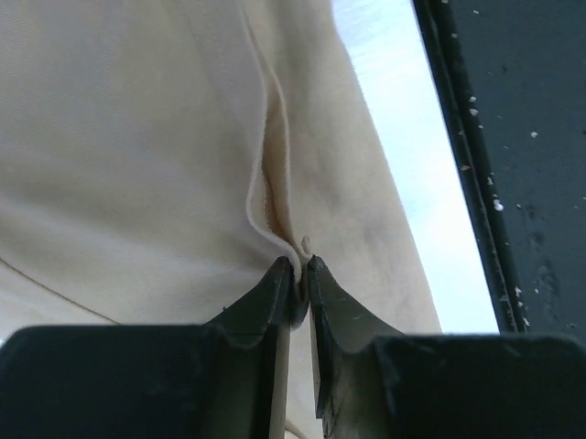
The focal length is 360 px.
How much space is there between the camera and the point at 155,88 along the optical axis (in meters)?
0.137

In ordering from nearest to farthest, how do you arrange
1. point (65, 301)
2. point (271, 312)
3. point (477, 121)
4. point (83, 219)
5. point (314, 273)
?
point (271, 312) < point (314, 273) < point (477, 121) < point (83, 219) < point (65, 301)

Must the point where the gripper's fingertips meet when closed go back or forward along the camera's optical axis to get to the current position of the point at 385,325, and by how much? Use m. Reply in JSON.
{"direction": "back", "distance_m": 0.068}

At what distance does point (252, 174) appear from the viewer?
15.3cm

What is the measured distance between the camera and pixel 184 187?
15.8 centimetres

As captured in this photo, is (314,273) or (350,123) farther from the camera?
(350,123)

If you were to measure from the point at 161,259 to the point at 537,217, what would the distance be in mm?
179

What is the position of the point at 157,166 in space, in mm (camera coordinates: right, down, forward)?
(-61, -23, 154)

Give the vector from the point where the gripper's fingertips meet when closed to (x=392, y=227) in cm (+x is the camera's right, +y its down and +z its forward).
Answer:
(4.3, -1.6, 1.8)

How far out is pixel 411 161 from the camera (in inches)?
6.01

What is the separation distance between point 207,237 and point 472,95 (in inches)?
5.06

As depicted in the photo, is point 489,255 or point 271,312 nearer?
point 271,312

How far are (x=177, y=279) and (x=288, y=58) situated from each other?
11.6 cm

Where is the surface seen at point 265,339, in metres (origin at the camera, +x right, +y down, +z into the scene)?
(-0.006, 0.023, 0.069)

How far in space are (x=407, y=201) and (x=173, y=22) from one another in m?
0.118

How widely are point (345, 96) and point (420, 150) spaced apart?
1.56 inches

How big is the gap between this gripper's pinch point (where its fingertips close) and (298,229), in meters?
0.022

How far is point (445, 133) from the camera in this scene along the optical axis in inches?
5.78

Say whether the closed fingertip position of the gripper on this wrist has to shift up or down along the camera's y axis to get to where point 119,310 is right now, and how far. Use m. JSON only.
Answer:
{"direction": "down", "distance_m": 0.029}

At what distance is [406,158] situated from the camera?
152 millimetres

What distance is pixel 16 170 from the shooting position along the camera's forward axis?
153 mm

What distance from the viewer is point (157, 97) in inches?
5.46

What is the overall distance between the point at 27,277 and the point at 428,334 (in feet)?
0.687

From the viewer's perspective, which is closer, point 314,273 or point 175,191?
point 314,273

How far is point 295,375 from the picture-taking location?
0.692 ft

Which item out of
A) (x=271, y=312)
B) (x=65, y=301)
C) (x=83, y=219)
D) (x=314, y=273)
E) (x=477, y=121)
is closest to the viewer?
(x=271, y=312)

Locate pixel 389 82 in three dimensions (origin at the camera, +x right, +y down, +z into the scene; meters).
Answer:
(0.036, -0.053, 0.138)
